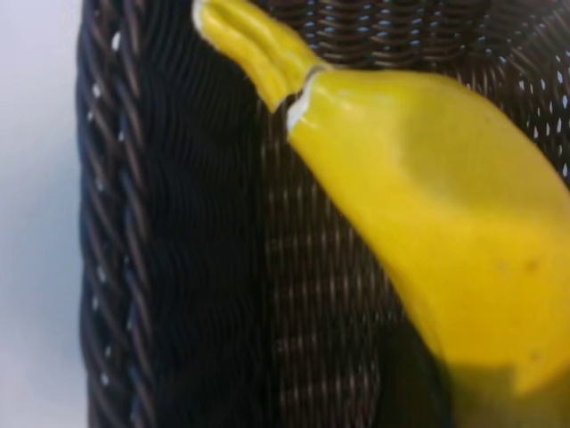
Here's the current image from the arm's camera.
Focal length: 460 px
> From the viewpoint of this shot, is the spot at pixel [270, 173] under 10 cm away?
nope
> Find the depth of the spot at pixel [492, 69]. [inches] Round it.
I'd say 8 in.
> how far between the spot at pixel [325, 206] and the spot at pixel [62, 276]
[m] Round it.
That's roughly 0.13 m.
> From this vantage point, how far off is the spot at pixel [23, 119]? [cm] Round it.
It's 22 cm away.
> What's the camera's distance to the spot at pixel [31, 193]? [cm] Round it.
Roughly 22 cm.
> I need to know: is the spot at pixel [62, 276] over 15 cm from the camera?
yep
